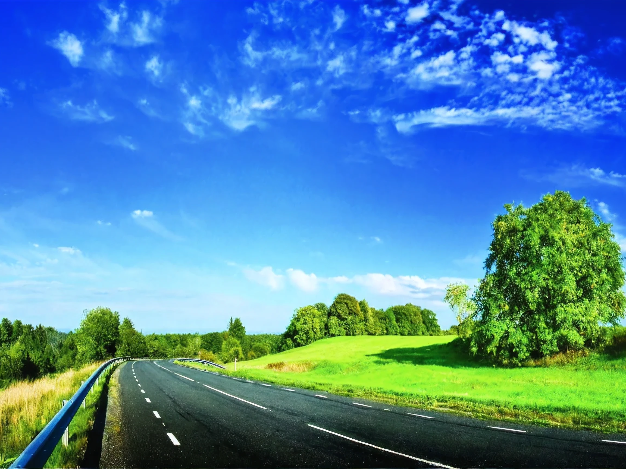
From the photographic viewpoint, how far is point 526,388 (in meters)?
21.6

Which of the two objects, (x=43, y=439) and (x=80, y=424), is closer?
(x=43, y=439)

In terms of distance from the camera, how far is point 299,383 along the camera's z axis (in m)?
29.3

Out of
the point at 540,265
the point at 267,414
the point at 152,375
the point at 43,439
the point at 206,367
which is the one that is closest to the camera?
the point at 43,439

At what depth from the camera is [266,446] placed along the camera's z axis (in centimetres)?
987

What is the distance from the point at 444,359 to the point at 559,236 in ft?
49.8

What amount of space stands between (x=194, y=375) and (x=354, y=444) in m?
35.3

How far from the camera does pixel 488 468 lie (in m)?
7.77

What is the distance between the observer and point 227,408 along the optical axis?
16781 mm

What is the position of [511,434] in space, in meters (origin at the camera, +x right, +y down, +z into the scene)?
(5.25, 5.28, 11.09)

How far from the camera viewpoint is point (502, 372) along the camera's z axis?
29159 millimetres

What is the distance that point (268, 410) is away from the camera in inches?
631

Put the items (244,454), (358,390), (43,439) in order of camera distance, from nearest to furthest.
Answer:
(43,439), (244,454), (358,390)

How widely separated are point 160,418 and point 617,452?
13.0 meters

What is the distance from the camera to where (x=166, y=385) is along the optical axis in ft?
95.4

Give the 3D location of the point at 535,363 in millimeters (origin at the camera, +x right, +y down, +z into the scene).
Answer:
(16615, 9597, 31226)

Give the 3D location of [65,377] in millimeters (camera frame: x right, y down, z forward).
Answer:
(-15212, 8869, 27865)

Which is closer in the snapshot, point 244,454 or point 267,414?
point 244,454

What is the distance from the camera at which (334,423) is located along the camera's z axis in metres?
13.0

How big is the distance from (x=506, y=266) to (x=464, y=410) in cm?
2127

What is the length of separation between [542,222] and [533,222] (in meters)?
0.65

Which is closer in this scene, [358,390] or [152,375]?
[358,390]

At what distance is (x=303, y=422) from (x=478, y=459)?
6.12 m
